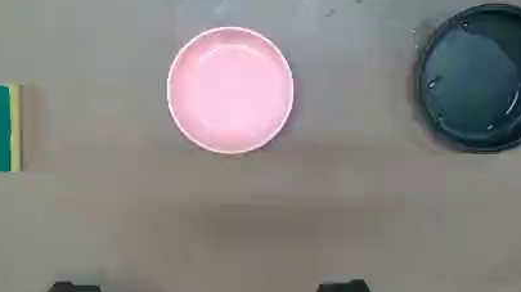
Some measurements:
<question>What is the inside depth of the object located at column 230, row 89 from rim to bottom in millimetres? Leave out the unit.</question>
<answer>39</answer>
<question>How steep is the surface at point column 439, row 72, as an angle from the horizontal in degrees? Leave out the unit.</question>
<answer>1</answer>
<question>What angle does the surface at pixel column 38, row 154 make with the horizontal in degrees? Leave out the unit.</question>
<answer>0</answer>
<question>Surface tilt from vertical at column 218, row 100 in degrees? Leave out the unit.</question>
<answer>86</answer>
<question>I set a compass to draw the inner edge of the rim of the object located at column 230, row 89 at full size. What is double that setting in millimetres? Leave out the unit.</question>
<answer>127</answer>
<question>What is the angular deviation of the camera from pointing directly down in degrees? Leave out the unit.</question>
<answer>11</answer>
